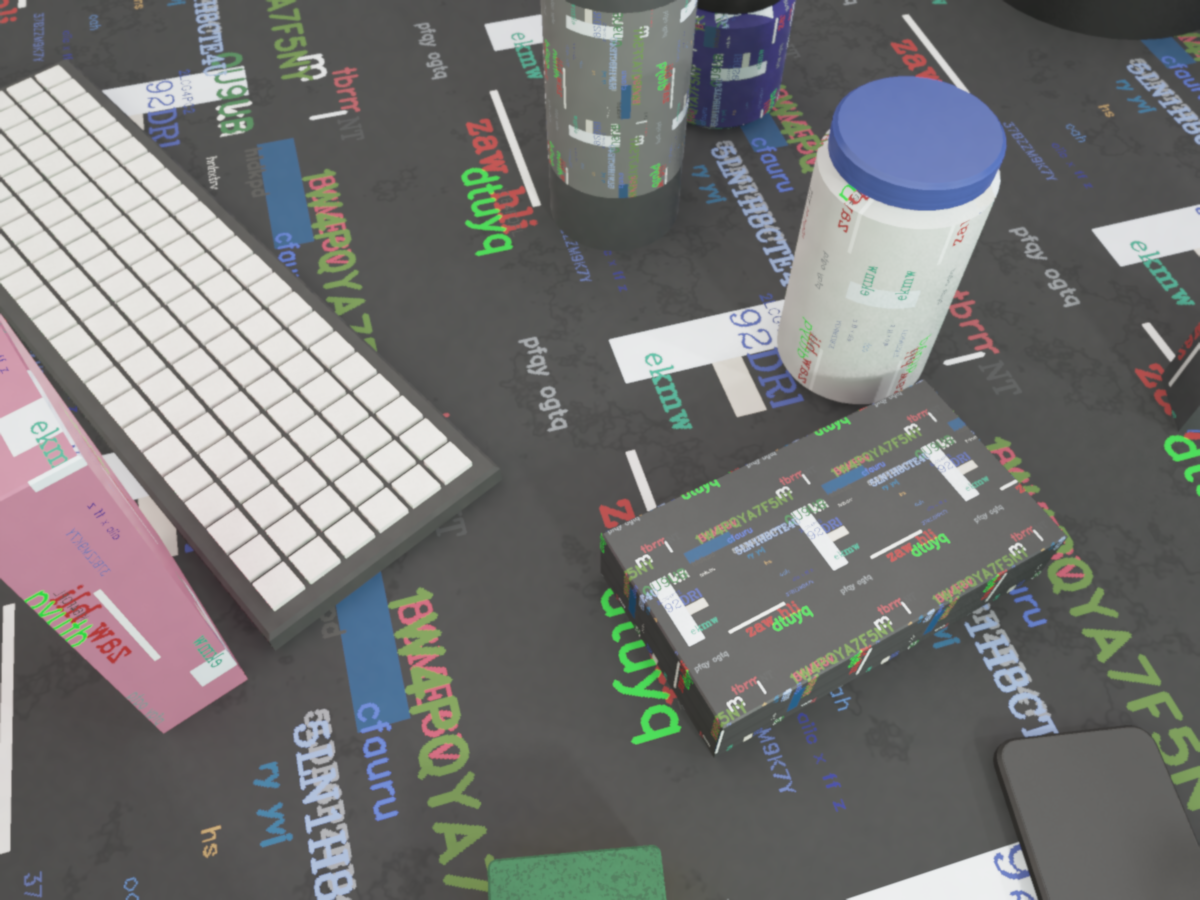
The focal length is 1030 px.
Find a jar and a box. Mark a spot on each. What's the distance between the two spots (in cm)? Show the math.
Jar: at (887, 235), depth ≈ 43.1 cm
Box: at (823, 561), depth ≈ 43.9 cm
Difference across the image ≈ 13.9 cm
Depth difference = 43.9 − 43.1 = 0.8 cm
Distance = √(difference across the image² + depth difference²) = √(13.9² + 0.8²) = 13.9 cm
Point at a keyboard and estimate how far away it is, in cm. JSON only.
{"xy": [213, 364], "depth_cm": 52.4}
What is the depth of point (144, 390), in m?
0.514
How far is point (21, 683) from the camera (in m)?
0.447
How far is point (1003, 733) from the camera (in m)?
0.436
